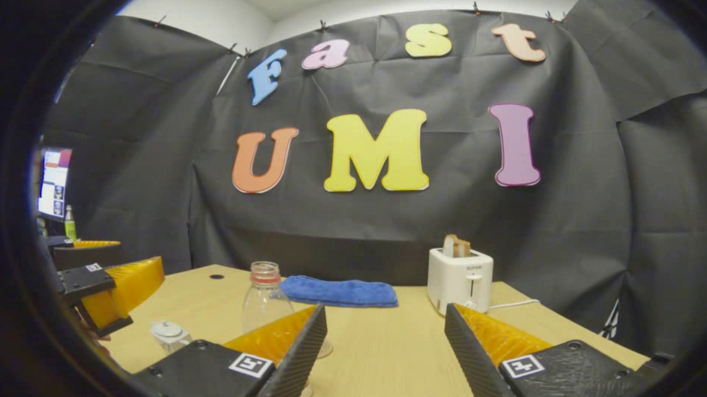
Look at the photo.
pixel (506, 137) range from camera (meters) = 0.631
pixel (535, 160) / pixel (434, 374) distance (meters) = 0.722
measured depth of pixel (535, 160) (meters) = 0.589
viewer distance to pixel (556, 106) (meters) = 0.562
farther object (pixel (373, 29) | pixel (548, 335)) = pixel (373, 29)
